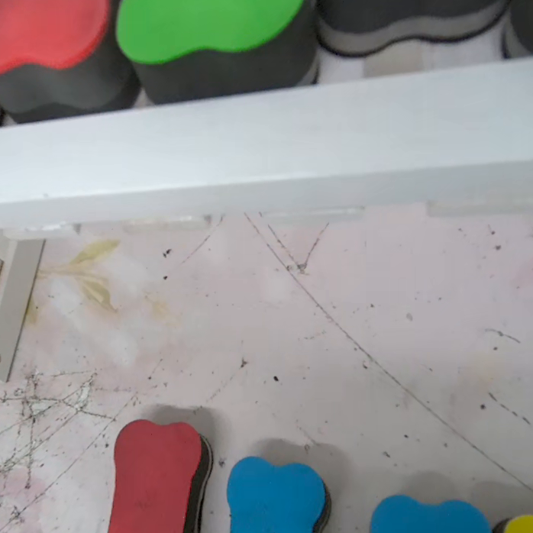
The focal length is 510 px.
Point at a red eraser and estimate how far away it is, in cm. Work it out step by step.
Position in the image: (160, 455)
Opposite edges: (110, 518), (198, 526)
Size in pixels = sqrt((198 - 110)^2 + (526 - 518)^2) = 88 px
True size ≈ 3.6 cm
Distance from the camera = focal length * true size / size in pixels = 510 * 3.6 / 88 = 20.9 cm
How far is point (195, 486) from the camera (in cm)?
21.0
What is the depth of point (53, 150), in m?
0.112
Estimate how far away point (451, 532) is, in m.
0.174
